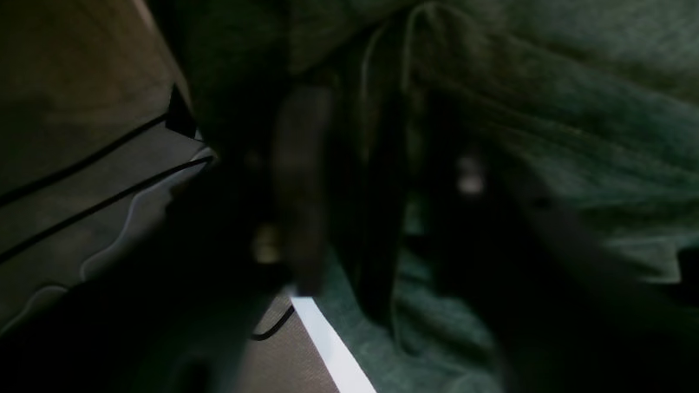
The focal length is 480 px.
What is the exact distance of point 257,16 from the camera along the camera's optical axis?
10.8cm

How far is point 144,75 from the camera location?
35.94 inches

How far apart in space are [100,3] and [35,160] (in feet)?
1.13

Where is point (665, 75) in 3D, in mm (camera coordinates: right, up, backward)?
(67, 25, -96)

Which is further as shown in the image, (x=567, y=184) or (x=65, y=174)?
(x=65, y=174)

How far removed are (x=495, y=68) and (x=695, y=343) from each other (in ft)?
0.20

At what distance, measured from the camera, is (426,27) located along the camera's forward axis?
0.10m

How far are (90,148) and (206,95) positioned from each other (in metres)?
0.97

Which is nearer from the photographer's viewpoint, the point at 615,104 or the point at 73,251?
the point at 615,104

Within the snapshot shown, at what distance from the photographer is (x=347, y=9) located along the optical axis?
0.10 metres

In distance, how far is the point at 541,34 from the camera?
0.314ft

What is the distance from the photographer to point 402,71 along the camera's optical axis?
0.10 metres

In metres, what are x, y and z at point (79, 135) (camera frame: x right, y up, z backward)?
(-0.532, 0.122, -0.956)

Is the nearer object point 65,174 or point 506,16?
point 506,16

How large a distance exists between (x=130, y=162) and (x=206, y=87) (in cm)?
93.9

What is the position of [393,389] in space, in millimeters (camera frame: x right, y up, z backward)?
(13, -57, -145)

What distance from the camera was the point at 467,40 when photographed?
3.79 inches

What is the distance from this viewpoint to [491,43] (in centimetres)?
9.6

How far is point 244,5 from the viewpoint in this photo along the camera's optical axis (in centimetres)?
10.8

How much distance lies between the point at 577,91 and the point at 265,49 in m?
0.07

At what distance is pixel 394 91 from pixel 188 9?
0.06 metres
